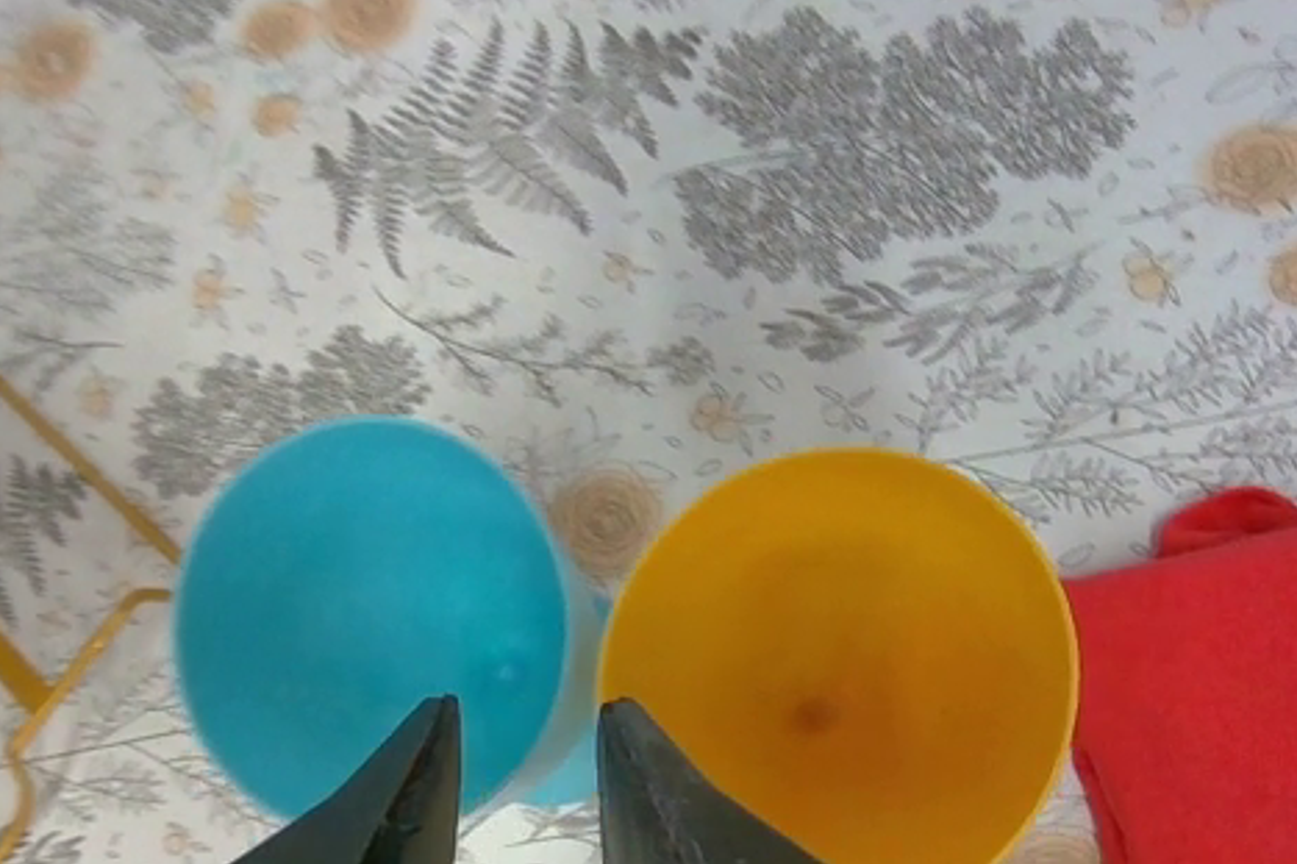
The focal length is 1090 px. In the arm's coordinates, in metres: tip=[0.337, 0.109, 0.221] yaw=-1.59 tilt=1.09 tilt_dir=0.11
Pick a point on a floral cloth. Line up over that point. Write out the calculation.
Floral cloth: pixel (656, 195)
Going straight down, the gripper lands at: (691, 769)
Gap right in the image ≈ -0.006 m
Gap up in the image ≈ 0.205 m
Image right, in the arm's axes = (cos(yaw), sin(yaw)) = (cos(-1.59), sin(-1.59)) = (-0.019, -1.000)
Image up, in the arm's axes = (-sin(yaw), cos(yaw)) = (1.000, -0.019)
Move = gap right * image right + gap up * image up = -0.006 * (-0.019, -1.000) + 0.205 * (1.000, -0.019) = (0.205, 0.002) m
Target = tip + move = (0.337, 0.109) + (0.205, 0.002) = (0.542, 0.111) m
Length of the move = sqrt(0.205^2 + 0.002^2) = 0.205 m
Lined up to begin with (within 0.02 m)? 0.205 >= 0.02, so no
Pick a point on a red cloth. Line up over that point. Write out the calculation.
Red cloth: pixel (1242, 737)
Going straight down, the gripper lands at: (691, 769)
Gap right in the image ≈ 0.156 m
Gap up in the image ≈ 0.006 m
Image right, in the arm's axes = (cos(yaw), sin(yaw)) = (cos(-1.59), sin(-1.59)) = (-0.019, -1.000)
Image up, in the arm's axes = (-sin(yaw), cos(yaw)) = (1.000, -0.019)
Move = gap right * image right + gap up * image up = 0.156 * (-0.019, -1.000) + 0.006 * (1.000, -0.019) = (0.003, -0.156) m
Target = tip + move = (0.337, 0.109) + (0.003, -0.156) = (0.340, -0.047) m
Length of the move = sqrt(0.003^2 + (-0.156)^2) = 0.156 m
Lined up to begin with (within 0.02 m)? 0.156 >= 0.02, so no
